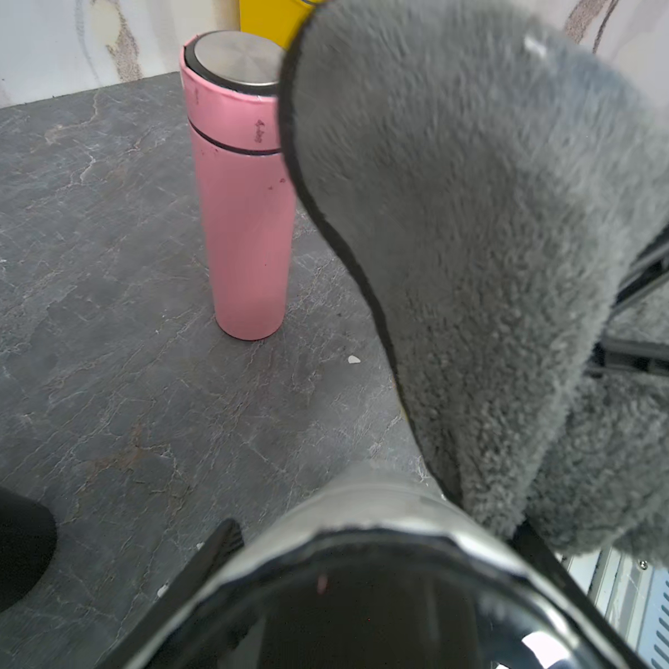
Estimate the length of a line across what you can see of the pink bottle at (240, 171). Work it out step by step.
Real size ≈ 21.6 cm
Edges: (229, 30), (255, 339)
Size in pixels = √((255 − 229)² + (339 − 30)²) = 310 px
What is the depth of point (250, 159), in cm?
20.6
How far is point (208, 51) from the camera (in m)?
0.190
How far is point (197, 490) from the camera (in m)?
0.279
